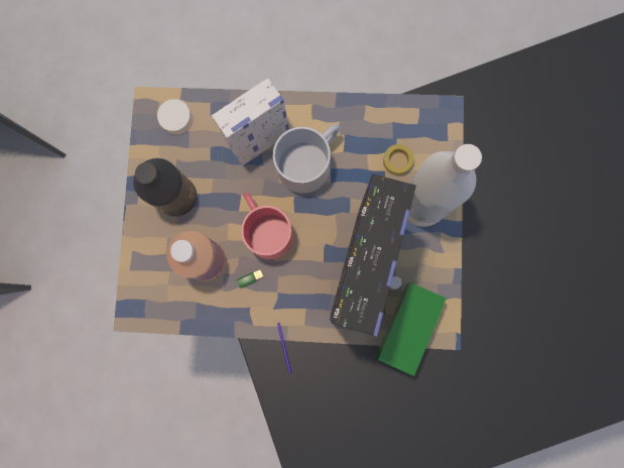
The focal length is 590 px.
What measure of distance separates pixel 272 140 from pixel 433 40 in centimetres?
96.2

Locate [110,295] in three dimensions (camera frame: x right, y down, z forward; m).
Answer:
(-0.573, 0.173, 1.649)

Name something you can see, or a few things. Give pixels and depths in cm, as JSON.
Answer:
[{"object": "mug", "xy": [303, 157], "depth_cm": 97.6}, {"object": "bottle", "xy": [196, 256], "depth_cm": 82.1}, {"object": "box", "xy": [253, 121], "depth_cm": 82.6}]

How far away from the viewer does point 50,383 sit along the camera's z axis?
5.322 feet

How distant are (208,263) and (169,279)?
0.483ft

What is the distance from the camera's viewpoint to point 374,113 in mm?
987

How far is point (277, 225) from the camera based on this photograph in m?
0.963

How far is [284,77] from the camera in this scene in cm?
171.8

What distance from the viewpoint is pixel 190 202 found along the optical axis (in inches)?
37.07

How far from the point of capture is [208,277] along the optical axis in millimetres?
917

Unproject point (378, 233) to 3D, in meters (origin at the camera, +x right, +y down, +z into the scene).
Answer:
(0.077, -0.001, 0.689)

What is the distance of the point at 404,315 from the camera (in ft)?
2.924

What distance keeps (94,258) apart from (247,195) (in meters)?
0.926

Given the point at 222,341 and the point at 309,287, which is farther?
the point at 222,341

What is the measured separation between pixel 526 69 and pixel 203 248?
0.613 m

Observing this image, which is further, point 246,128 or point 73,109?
point 73,109

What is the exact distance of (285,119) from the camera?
0.905 m

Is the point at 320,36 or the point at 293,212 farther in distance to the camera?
the point at 320,36
